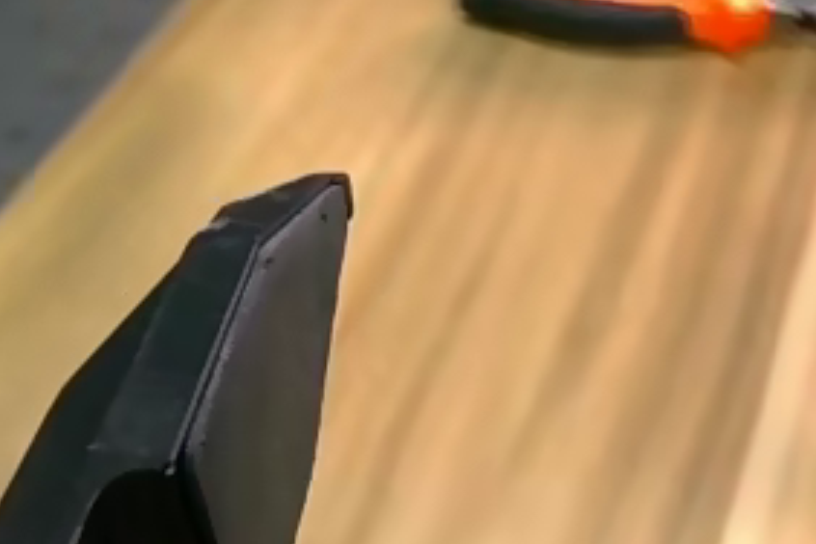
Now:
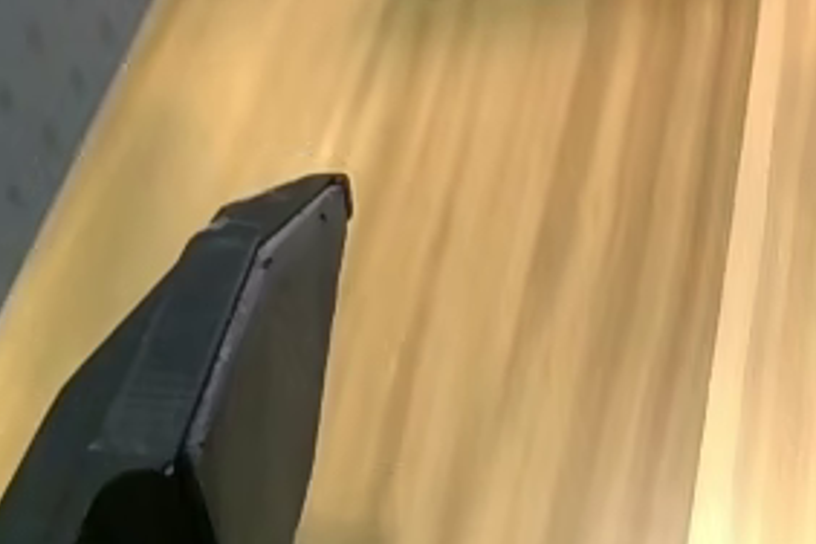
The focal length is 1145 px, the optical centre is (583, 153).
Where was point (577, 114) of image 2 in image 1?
[633, 195]
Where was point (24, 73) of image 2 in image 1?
[63, 13]
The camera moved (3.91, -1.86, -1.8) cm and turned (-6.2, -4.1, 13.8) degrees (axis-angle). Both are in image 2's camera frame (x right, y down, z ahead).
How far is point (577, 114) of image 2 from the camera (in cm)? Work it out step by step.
Match in image 1: (633, 195)
Lens distortion: small
Without the rotation = (633, 195) rotated by (6.2, 4.1, -13.8) degrees = (709, 49)
Parallax in x = 709 - 577 = 132 px
Pixels from centre = 709 - 583 = 126 px
Depth = (focal length * move right - pixels from centre * move ahead) / parallax = (1145 * 3.91 - 126 * (-1.8)) / 132 = (4476.95 - (-226.8)) / 132 = 4703.75 / 132 = 35.6 cm
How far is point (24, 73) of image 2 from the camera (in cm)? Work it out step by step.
Match in image 1: (63, 13)
Lens distortion: small
Without the rotation = (63, 13) rotated by (6.2, 4.1, -13.8) degrees = (120, 10)
Parallax in x = 120 - 24 = 96 px
Pixels from centre = 120 - 583 = -463 px
Depth = (focal length * move right - pixels from centre * move ahead) / parallax = (1145 * 3.91 - (-463) * (-1.8)) / 96 = (4476.95 - 833.4) / 96 = 3643.55 / 96 = 38.0 cm
